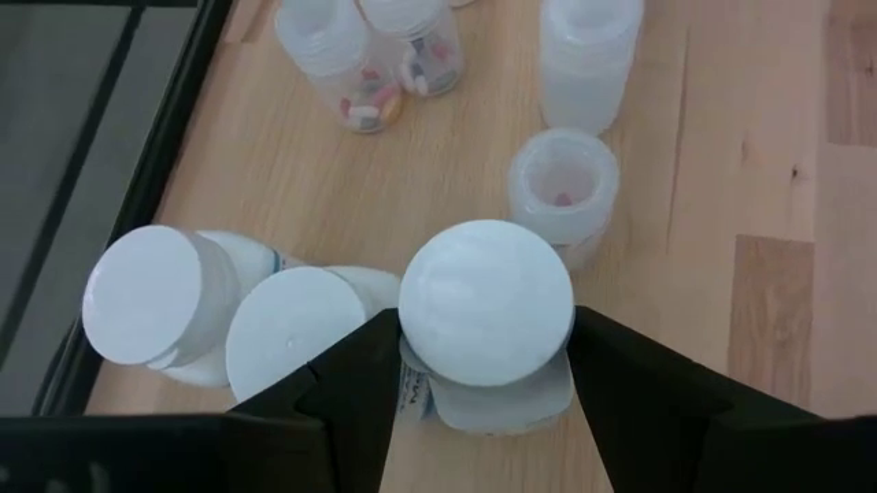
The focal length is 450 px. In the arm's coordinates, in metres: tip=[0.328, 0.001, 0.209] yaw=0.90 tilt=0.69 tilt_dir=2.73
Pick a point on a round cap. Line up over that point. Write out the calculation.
Round cap: at (485, 299)
Spot straight below the gripper: (483, 328)
Gap right in the image ≈ 0.002 m
Gap up in the image ≈ 0.005 m
Image right, in the arm's axes = (cos(yaw), sin(yaw)) = (cos(0.90), sin(0.90)) = (0.622, 0.783)
Image up, in the arm's axes = (-sin(yaw), cos(yaw)) = (-0.783, 0.622)
Move = gap right * image right + gap up * image up = 0.002 * (0.622, 0.783) + 0.005 * (-0.783, 0.622) = (-0.003, 0.005) m
New position = tip + move = (0.328, 0.001) + (-0.003, 0.005) = (0.325, 0.006) m
Distance to move = sqrt((-0.003)^2 + 0.005^2) = 0.006 m
Lined up already (within 0.02 m)? 0.006 < 0.02, so yes
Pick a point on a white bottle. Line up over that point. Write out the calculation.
White bottle: at (171, 280)
Spot straight below the gripper: (483, 328)
Gap right in the image ≈ -0.083 m
Gap up in the image ≈ 0.015 m
Image right, in the arm's axes = (cos(yaw), sin(yaw)) = (cos(0.90), sin(0.90)) = (0.622, 0.783)
Image up, in the arm's axes = (-sin(yaw), cos(yaw)) = (-0.783, 0.622)
Move = gap right * image right + gap up * image up = -0.083 * (0.622, 0.783) + 0.015 * (-0.783, 0.622) = (-0.063, -0.056) m
New position = tip + move = (0.328, 0.001) + (-0.063, -0.056) = (0.265, -0.055) m
Distance to move = sqrt((-0.063)^2 + (-0.056)^2) = 0.084 m
Lined up already (within 0.02 m)? 0.084 >= 0.02, so no
